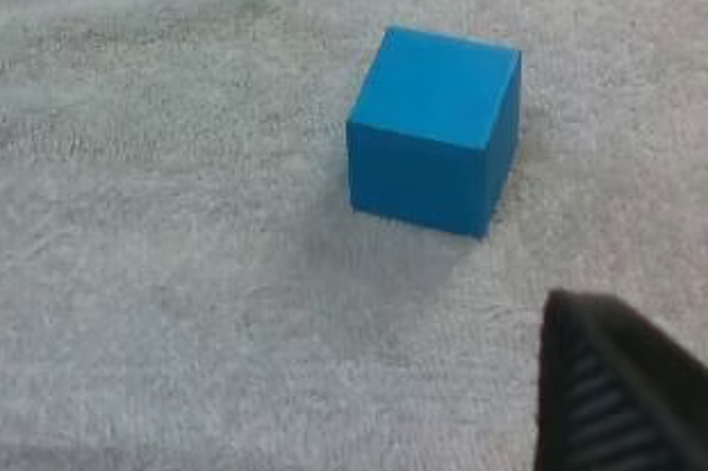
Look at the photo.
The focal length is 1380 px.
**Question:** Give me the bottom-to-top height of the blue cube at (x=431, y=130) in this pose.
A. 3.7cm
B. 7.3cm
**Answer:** A. 3.7cm

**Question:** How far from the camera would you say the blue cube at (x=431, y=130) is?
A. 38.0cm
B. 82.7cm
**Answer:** A. 38.0cm

